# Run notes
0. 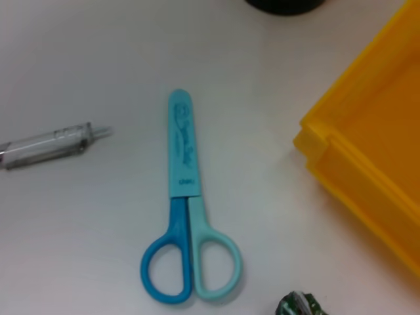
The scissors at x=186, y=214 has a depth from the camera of 0.216 m.
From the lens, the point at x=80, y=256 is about 0.209 m away.
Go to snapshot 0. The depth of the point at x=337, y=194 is 0.204 m.
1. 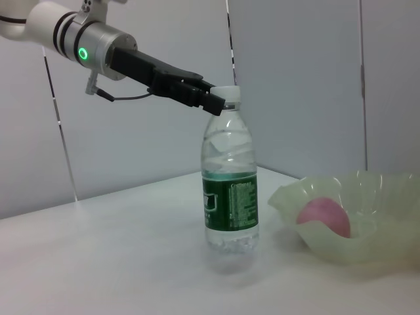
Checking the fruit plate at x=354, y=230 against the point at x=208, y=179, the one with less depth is the point at x=208, y=179.
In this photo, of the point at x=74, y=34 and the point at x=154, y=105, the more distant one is the point at x=154, y=105.
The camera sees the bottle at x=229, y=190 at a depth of 0.441 m.
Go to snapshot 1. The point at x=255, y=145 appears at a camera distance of 0.923 m.
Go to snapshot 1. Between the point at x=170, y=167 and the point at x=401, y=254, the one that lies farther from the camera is the point at x=170, y=167.
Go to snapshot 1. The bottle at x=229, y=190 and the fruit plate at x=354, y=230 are 0.199 m apart.
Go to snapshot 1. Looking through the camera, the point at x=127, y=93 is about 0.849 m away.
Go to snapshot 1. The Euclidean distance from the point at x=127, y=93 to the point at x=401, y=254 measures 0.614 m.
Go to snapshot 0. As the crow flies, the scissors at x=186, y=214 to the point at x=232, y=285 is 0.044 m.
